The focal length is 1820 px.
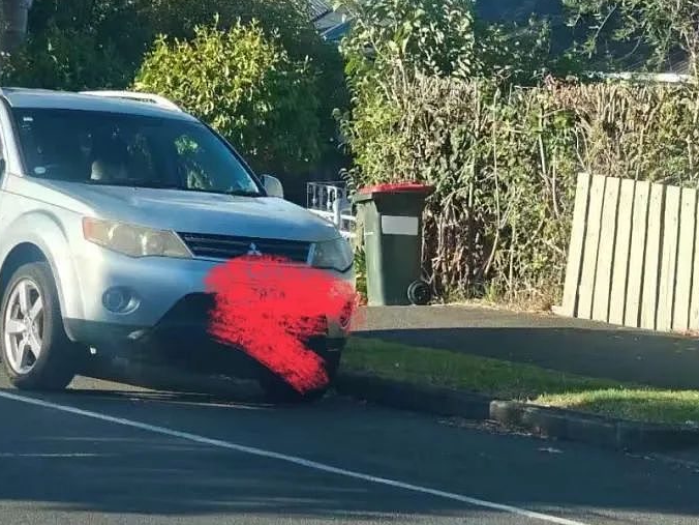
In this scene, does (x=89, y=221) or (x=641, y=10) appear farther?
(x=641, y=10)

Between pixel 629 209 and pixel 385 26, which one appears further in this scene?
pixel 385 26

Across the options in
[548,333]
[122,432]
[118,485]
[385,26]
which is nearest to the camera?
[118,485]

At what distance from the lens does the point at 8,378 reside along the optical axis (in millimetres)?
11702

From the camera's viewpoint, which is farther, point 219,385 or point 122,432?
point 219,385

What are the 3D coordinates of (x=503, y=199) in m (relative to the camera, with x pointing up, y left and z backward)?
(0.59, -1.42, -16.96)

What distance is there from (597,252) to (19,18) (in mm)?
9204

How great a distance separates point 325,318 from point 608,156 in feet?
17.4

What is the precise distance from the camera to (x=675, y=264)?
15.1 metres

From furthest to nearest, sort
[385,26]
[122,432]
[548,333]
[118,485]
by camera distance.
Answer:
[385,26]
[548,333]
[122,432]
[118,485]

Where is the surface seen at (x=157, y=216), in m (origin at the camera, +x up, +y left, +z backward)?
(0.28, 1.17, -11.08)

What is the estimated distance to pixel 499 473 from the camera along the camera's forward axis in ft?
30.8

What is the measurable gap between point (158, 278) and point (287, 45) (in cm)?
1993

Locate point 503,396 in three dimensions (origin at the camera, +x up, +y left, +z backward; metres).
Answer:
(-0.83, -0.96, -11.40)

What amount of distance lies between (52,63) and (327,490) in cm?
1913

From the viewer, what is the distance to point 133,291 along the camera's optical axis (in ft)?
35.6

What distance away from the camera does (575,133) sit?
1632 cm

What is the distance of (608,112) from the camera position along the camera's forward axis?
52.8ft

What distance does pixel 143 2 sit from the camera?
34.3 metres

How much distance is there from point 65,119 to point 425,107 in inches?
229

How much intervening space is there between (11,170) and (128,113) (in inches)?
40.8

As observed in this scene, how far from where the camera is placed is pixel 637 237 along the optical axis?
15387 mm

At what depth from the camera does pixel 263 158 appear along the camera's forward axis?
22807 millimetres
